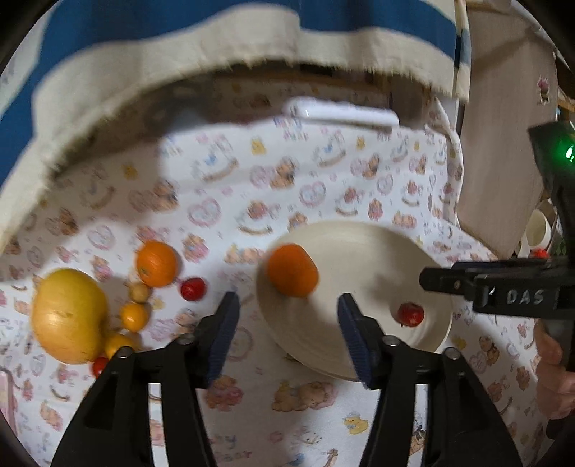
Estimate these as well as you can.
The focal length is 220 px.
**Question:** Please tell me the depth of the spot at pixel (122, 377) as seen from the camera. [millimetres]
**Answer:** 47 mm.

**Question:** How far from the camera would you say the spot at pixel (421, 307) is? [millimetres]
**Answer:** 165 mm.

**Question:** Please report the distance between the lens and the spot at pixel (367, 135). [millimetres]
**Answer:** 247 mm.

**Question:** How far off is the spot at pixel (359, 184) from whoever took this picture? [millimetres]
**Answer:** 289 mm.

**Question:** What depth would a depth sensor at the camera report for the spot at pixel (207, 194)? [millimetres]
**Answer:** 219 mm.

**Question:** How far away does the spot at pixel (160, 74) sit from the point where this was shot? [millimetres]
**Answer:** 117 mm.

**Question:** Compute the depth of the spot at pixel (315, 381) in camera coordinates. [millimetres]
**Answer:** 143 mm.

